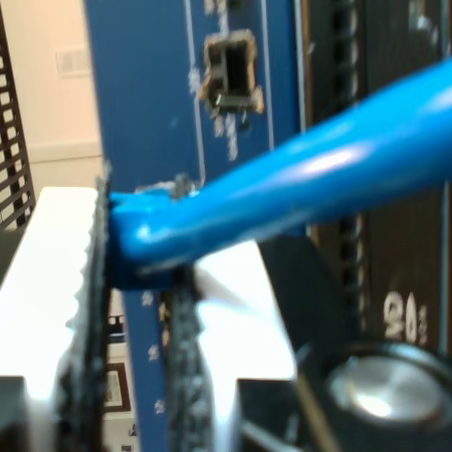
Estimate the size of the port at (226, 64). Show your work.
Physical size ~ 1.6 cm
Opposite edges: (223, 35), (233, 113)
Size in pixels = sqrt((233 - 223)**2 + (113 - 35)**2) = 79 px
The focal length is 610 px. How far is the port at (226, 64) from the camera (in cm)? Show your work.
Depth = focal length * physical size / size in pixels = 610 * 1.6 / 79 = 12.4 cm
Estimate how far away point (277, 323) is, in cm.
7.3
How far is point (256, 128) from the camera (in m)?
0.13
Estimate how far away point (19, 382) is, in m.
0.06
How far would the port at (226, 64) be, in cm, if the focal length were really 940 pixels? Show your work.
Depth = focal length * physical size / size in pixels = 940 * 1.6 / 79 = 19.0 cm
